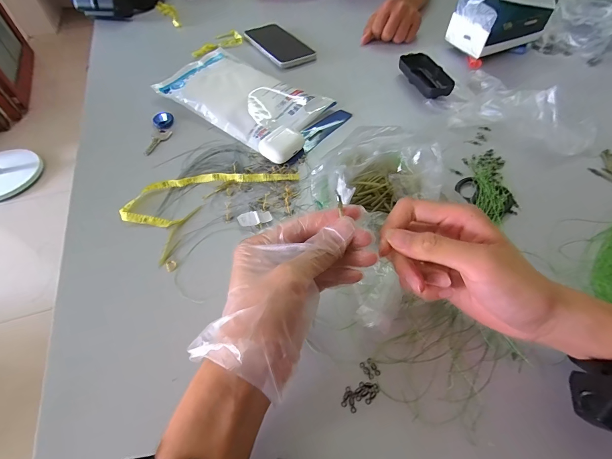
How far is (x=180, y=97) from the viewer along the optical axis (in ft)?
1.566

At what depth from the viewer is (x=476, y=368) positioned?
26.4 cm

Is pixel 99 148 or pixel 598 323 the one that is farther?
pixel 99 148

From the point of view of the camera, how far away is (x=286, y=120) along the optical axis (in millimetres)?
442

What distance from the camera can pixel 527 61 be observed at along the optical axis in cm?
58.9

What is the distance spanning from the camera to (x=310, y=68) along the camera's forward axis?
554mm

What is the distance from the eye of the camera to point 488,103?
44.2 cm

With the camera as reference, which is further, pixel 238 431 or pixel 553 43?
pixel 553 43

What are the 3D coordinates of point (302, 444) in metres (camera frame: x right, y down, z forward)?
(-0.003, 0.159, 0.231)

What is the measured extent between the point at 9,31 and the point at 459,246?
2692 mm

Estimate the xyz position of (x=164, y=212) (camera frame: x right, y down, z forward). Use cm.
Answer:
(-16.5, -2.0, 36.4)

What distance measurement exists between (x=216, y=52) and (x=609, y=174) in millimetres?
611

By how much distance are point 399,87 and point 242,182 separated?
1.089 feet

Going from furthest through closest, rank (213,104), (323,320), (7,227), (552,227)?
(7,227)
(213,104)
(552,227)
(323,320)

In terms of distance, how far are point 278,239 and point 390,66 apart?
0.474 meters

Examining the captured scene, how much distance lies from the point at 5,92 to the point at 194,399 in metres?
2.113

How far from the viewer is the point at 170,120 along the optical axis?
0.460 m

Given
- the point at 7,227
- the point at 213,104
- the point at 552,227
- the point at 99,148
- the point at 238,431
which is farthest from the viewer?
the point at 7,227

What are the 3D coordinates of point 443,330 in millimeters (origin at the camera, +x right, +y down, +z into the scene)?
(124, 91, 280)

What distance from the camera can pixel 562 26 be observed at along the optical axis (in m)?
0.550

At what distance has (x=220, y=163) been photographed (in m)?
0.412

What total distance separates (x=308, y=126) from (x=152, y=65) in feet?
1.040

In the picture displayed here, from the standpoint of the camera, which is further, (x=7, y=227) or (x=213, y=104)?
(x=7, y=227)
